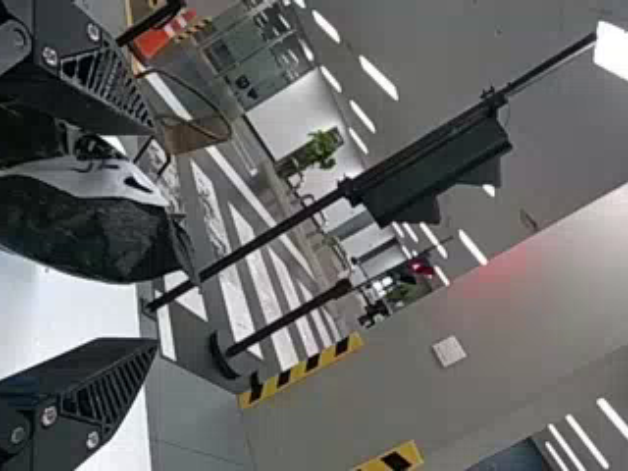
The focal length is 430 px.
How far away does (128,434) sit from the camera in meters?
0.422

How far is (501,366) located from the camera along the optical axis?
6.597ft

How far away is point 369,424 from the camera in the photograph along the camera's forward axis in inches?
82.39

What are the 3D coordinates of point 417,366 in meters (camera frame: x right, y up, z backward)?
(0.521, -0.662, -2.170)

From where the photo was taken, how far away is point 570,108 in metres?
2.987

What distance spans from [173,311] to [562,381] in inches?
75.92

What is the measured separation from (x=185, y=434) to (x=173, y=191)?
6.848 ft

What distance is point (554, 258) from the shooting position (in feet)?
7.222

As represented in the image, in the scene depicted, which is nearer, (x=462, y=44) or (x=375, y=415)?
(x=375, y=415)

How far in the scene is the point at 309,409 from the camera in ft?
7.428

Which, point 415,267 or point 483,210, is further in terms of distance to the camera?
point 415,267

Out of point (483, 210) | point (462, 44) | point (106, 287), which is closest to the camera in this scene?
point (106, 287)

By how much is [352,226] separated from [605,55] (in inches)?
312.27

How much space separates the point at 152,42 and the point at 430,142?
12.353 feet

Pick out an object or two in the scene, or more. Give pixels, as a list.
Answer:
- packet [67,222]

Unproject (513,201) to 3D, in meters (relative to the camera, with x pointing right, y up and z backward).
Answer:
(2.161, 0.374, -4.658)

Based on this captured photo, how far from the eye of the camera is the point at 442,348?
7.102ft

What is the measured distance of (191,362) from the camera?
220.0cm
